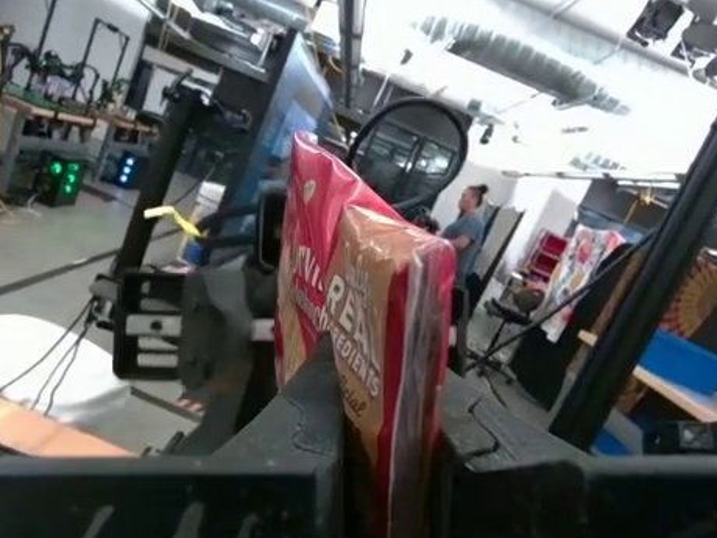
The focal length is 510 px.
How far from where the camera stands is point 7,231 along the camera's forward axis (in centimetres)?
347.2

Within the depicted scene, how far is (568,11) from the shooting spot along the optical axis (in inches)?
151.73

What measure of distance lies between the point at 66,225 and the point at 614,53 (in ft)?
15.590

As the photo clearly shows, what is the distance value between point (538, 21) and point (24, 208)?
4.504m

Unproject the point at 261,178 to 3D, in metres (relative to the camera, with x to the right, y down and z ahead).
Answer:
(-0.176, -0.162, 0.893)

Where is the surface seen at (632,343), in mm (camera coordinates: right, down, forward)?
(277, 76, 535)

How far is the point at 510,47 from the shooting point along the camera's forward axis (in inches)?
164.31

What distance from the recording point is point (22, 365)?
1.149 m

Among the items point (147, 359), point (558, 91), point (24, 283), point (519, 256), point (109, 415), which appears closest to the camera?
point (147, 359)

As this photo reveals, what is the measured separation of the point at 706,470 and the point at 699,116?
16.945 feet

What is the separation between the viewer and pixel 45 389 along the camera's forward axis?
1.110 m

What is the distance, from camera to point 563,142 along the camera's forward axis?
5283mm

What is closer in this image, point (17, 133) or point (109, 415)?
point (109, 415)

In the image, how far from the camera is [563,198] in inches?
220.14

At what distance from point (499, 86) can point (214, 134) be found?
182.54 inches

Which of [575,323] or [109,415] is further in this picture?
[575,323]

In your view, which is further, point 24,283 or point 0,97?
point 0,97

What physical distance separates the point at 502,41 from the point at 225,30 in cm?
297.4

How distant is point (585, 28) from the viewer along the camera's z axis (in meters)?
4.046

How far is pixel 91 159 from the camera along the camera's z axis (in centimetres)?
493.4

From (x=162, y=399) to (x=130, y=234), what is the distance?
1.706 meters

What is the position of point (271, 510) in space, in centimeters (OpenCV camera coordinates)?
(-0.6, 1.7, 3.4)

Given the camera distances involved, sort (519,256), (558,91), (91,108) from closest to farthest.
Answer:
(558,91) → (91,108) → (519,256)
